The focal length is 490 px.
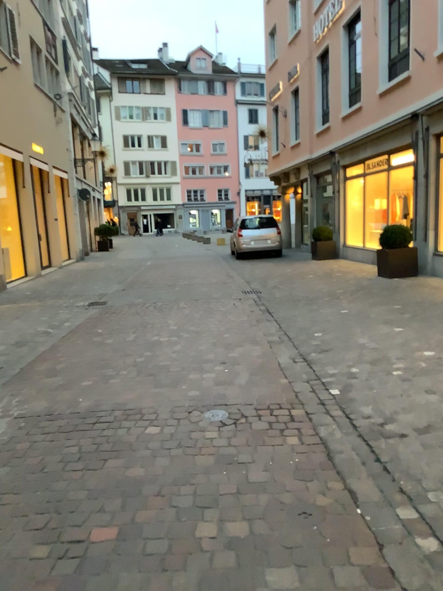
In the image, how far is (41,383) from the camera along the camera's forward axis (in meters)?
4.23

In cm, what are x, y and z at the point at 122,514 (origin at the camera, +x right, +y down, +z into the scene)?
(-45, 104, 223)

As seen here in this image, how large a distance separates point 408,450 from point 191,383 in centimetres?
186

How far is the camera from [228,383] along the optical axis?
13.2 feet

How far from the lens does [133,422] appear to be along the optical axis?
10.8ft

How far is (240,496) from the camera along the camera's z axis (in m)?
2.35

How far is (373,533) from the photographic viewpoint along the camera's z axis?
205 cm

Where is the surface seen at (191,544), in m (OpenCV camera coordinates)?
(-0.12, 1.05, 2.00)

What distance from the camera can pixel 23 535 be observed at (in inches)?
83.3

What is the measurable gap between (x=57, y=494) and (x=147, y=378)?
1.80m

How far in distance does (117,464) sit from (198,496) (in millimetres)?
589

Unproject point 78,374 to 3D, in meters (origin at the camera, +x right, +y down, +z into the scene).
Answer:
(-1.28, 0.77, 4.40)

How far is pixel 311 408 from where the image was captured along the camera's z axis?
343cm

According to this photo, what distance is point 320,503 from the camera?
2268 mm

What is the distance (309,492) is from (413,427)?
98 centimetres

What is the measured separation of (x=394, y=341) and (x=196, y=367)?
2.02 meters

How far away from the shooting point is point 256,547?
77.7 inches
